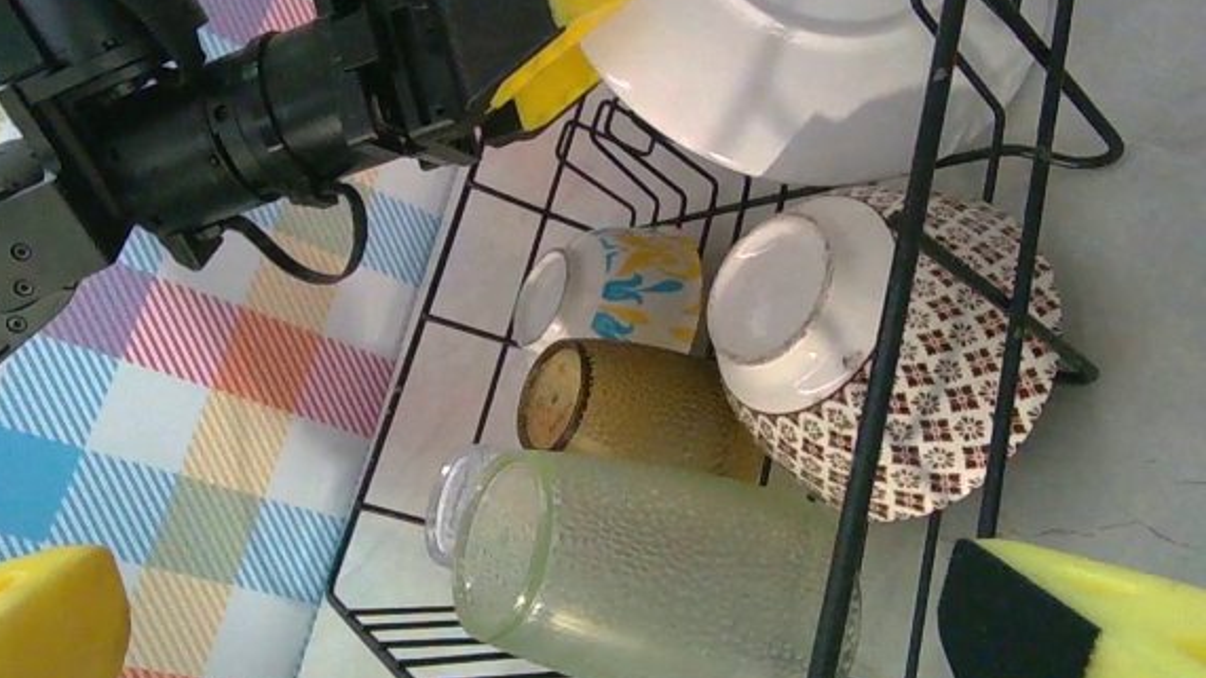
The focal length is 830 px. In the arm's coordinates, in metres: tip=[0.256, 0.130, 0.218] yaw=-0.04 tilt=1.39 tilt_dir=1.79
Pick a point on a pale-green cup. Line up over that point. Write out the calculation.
Pale-green cup: pixel (700, 588)
Going straight down, the gripper lands: below the picture
Error right in the picture ≈ -0.091 m
Error up in the picture ≈ 0.065 m
Picture right, in the arm's axes = (cos(yaw), sin(yaw)) = (cos(-0.04), sin(-0.04)) = (0.999, -0.040)
Picture up, in the arm's axes = (-sin(yaw), cos(yaw)) = (0.040, 0.999)
Move = error right · picture right + error up · picture up = -0.091 · (0.999, -0.040) + 0.065 · (0.040, 0.999) = (-0.088, 0.069) m
Goal = tip + move = (0.256, 0.130) + (-0.088, 0.069) = (0.168, 0.199) m
Length of the move = √((-0.088)² + 0.069²) = 0.112 m
Lined up before moving (within 0.02 m)? 0.112 ≥ 0.02, so no
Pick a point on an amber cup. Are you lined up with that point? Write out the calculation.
Amber cup: pixel (668, 408)
Going straight down, the gripper lands: below the picture
Error right in the picture ≈ -0.108 m
Error up in the picture ≈ 0.147 m
Picture right, in the arm's axes = (cos(yaw), sin(yaw)) = (cos(-0.04), sin(-0.04)) = (0.999, -0.040)
Picture up, in the arm's axes = (-sin(yaw), cos(yaw)) = (0.040, 0.999)
Move = error right · picture right + error up · picture up = -0.108 · (0.999, -0.040) + 0.147 · (0.040, 0.999) = (-0.102, 0.151) m
Goal = tip + move = (0.256, 0.130) + (-0.102, 0.151) = (0.154, 0.281) m
Length of the move = √((-0.102)² + 0.151²) = 0.182 m
Lined up (within 0.02 m)? 0.182 ≥ 0.02, so no
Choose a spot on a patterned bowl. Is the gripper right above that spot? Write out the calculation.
Patterned bowl: pixel (943, 377)
Going straight down, the gripper lands: below the picture
Error right in the picture ≈ -0.014 m
Error up in the picture ≈ 0.105 m
Picture right, in the arm's axes = (cos(yaw), sin(yaw)) = (cos(-0.04), sin(-0.04)) = (0.999, -0.040)
Picture up, in the arm's axes = (-sin(yaw), cos(yaw)) = (0.040, 0.999)
Move = error right · picture right + error up · picture up = -0.014 · (0.999, -0.040) + 0.105 · (0.040, 0.999) = (-0.010, 0.105) m
Goal = tip + move = (0.256, 0.130) + (-0.010, 0.105) = (0.246, 0.235) m
Length of the move = √((-0.010)² + 0.105²) = 0.105 m
Lined up (within 0.02 m)? 0.105 ≥ 0.02, so no
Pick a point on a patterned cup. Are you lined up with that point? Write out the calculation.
Patterned cup: pixel (619, 288)
Going straight down, the gripper lands: below the picture
Error right in the picture ≈ -0.132 m
Error up in the picture ≈ 0.234 m
Picture right, in the arm's axes = (cos(yaw), sin(yaw)) = (cos(-0.04), sin(-0.04)) = (0.999, -0.040)
Picture up, in the arm's axes = (-sin(yaw), cos(yaw)) = (0.040, 0.999)
Move = error right · picture right + error up · picture up = -0.132 · (0.999, -0.040) + 0.234 · (0.040, 0.999) = (-0.123, 0.239) m
Goal = tip + move = (0.256, 0.130) + (-0.123, 0.239) = (0.133, 0.369) m
Length of the move = √((-0.123)² + 0.239²) = 0.269 m
Lined up (within 0.02 m)? 0.269 ≥ 0.02, so no
